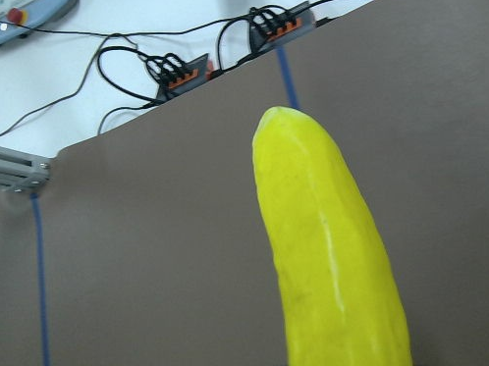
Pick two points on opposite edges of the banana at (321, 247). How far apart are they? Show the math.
True size ≈ 3.7 cm
Opposite edges: (274, 256), (379, 237)
Apparent size = sqrt((379 - 274)^2 + (256 - 237)^2) = 107 px
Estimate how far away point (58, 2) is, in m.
0.868
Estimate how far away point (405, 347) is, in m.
0.142
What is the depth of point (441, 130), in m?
0.418
